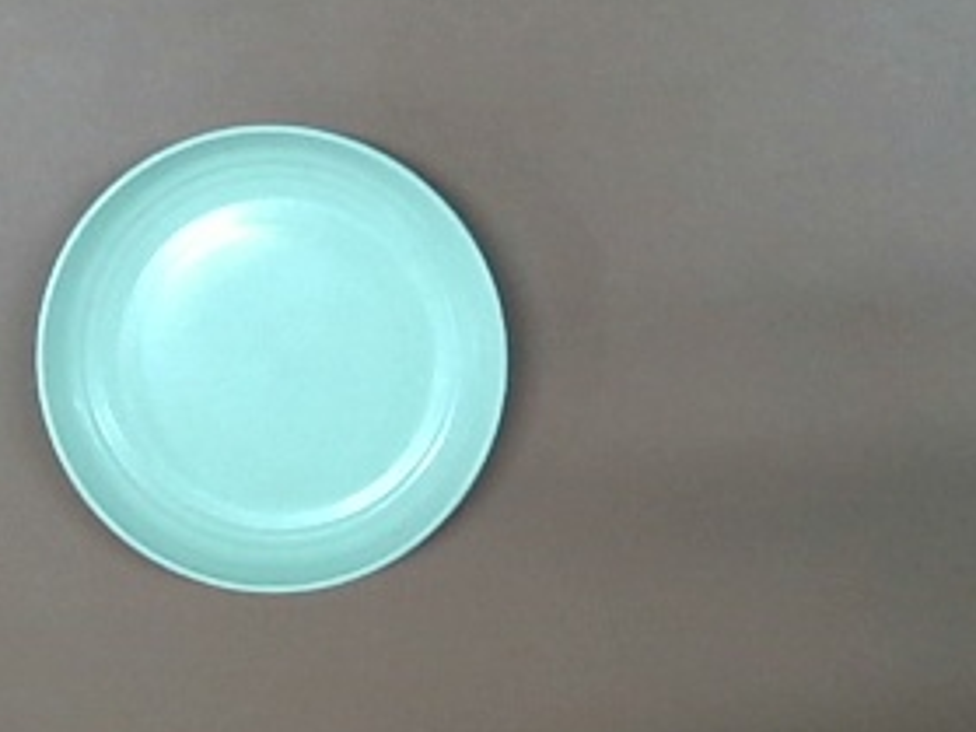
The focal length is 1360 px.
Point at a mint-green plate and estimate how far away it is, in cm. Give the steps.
Location: (274, 358)
Edges: (40, 358), (505, 358)
Size in the image = 505 - 40 = 465 px
True size ≈ 19.9 cm
Depth = focal length * true size / size in the image = 1360 * 19.9 / 465 = 58.2 cm
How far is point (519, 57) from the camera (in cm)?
58.3
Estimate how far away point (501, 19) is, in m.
0.58
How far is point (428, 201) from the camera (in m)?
0.57
